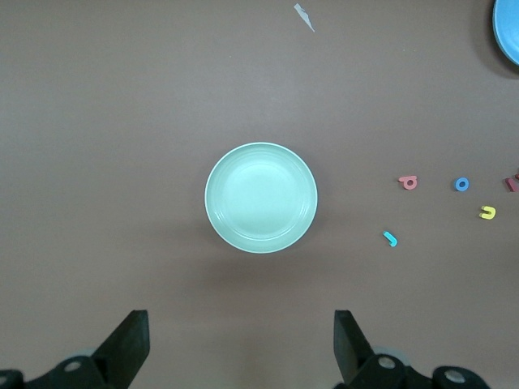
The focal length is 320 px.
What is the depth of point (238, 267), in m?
0.598
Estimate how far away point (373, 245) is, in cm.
59.5
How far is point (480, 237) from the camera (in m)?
0.597
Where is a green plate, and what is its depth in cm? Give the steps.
Location: (260, 188)
Endpoints: (205, 198), (317, 198)
Span in pixels = 317 − 205 = 112 px
True span ≈ 19.7 cm
Depth = focal length × true span ÷ span in pixels = 320 × 19.7 ÷ 112 = 56.3 cm
